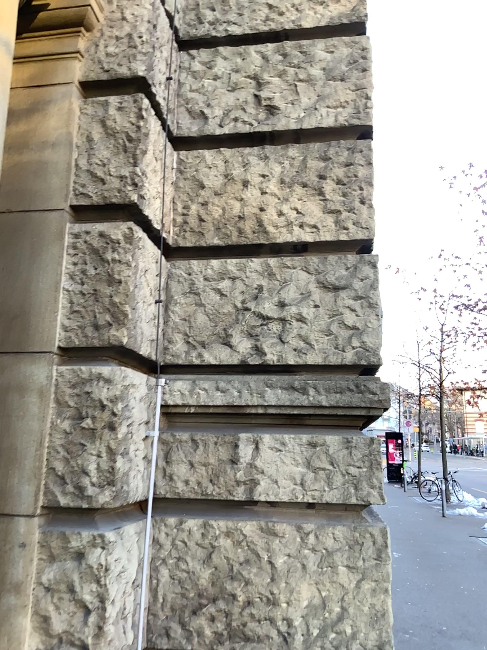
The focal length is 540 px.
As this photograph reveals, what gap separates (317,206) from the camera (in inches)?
87.2

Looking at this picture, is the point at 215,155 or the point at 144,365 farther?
the point at 215,155

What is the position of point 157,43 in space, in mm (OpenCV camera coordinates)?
(-365, -1176, 2309)

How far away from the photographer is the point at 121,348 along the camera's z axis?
1.92 meters

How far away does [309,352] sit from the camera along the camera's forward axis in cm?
209

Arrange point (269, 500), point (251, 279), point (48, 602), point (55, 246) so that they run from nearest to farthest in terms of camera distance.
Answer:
point (48, 602), point (55, 246), point (269, 500), point (251, 279)

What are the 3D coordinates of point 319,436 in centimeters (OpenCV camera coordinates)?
(28, 43, 198)

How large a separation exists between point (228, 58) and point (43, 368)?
163cm

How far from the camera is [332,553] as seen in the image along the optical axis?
1.89 m

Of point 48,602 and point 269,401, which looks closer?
point 48,602

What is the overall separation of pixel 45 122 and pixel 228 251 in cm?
85

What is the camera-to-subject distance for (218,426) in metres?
2.08

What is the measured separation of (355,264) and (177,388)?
86cm

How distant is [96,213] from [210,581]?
1.39m

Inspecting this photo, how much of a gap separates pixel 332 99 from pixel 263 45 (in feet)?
1.47

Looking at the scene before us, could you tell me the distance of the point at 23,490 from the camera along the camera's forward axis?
1693 mm

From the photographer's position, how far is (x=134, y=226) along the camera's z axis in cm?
191

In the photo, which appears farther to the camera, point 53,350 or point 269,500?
point 269,500

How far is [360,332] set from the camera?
2061mm

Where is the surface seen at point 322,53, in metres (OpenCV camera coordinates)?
(0.36, -1.18, 2.40)

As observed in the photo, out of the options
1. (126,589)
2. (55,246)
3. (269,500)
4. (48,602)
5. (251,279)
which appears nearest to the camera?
(48,602)

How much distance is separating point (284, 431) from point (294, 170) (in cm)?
108

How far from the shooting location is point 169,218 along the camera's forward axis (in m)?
2.31
